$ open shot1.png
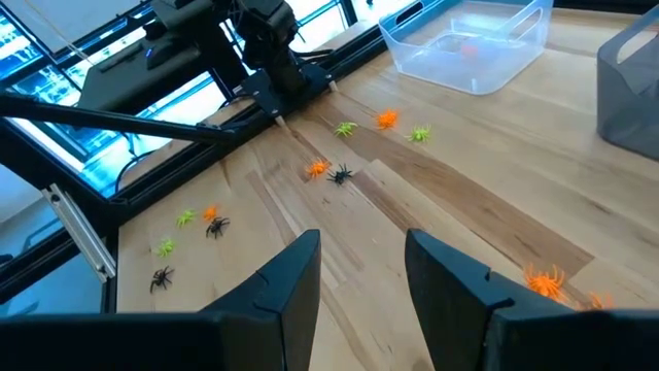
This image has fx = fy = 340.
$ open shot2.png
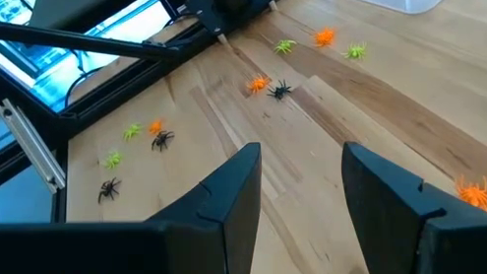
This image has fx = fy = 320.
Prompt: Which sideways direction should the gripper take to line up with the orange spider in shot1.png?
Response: right

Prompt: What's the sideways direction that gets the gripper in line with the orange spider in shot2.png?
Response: right

